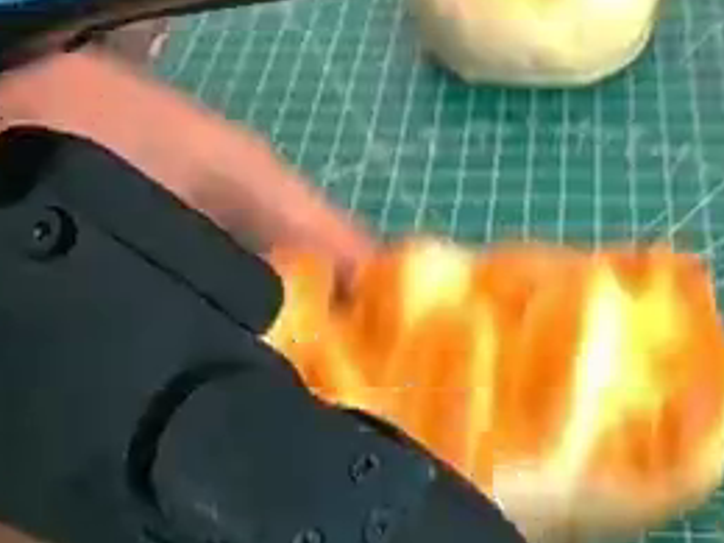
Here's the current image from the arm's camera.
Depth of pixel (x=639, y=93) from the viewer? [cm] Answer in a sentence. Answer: Seen from the camera, pixel (x=639, y=93) lies at a depth of 31.6 cm.
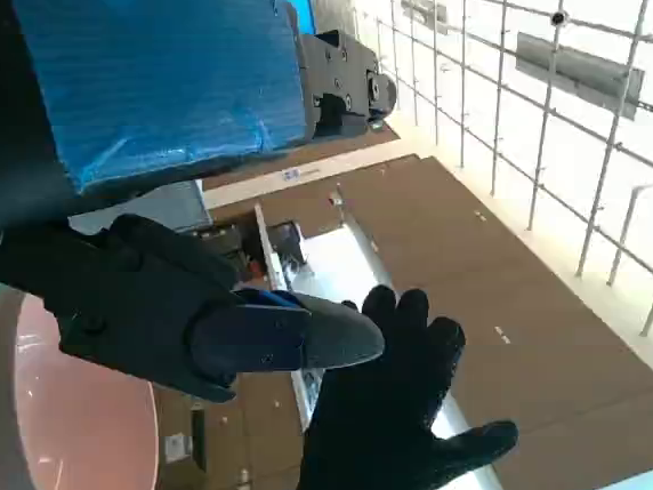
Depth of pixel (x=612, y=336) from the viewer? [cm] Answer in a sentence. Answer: Seen from the camera, pixel (x=612, y=336) lies at a depth of 250.2 cm.
